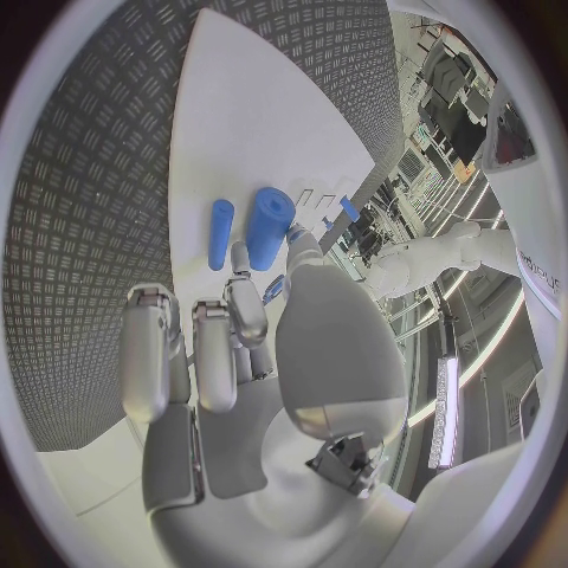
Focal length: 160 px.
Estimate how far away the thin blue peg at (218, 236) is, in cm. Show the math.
True size ~ 4.8 cm
Edge pixels: (213, 270), (224, 200)
Size in the image = sqrt((224 - 213)**2 + (270 - 200)**2) = 71 px
Distance from the camera = focal length * true size / size in the image = 160 * 4.8 / 71 = 10.8 cm
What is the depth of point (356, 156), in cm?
19.3
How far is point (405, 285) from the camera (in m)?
0.33
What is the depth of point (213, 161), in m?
0.07
